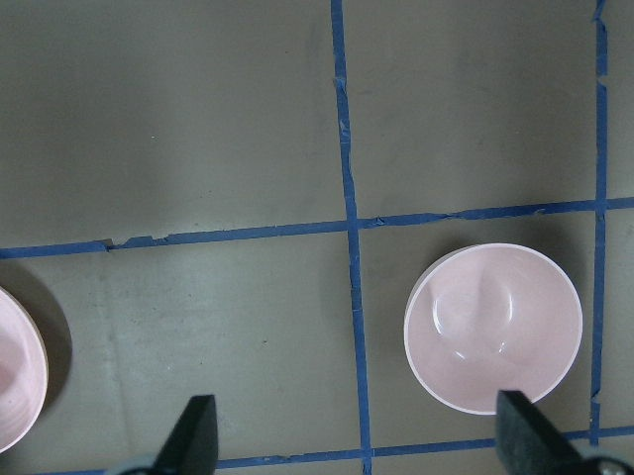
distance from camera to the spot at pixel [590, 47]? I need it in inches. 16.0
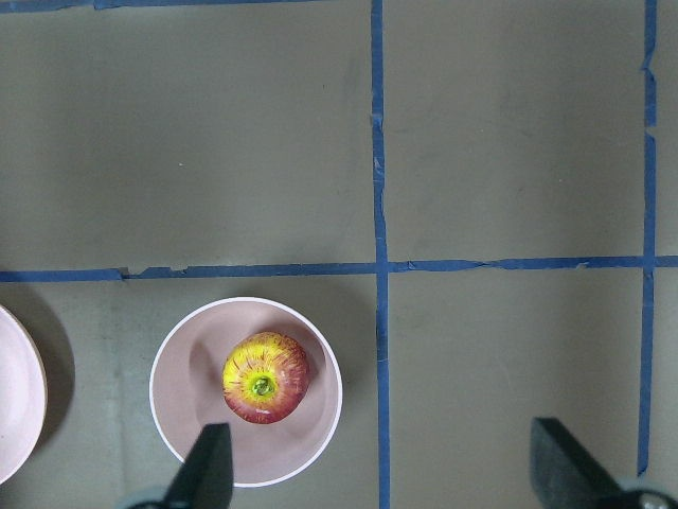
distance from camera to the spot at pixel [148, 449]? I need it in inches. 17.8
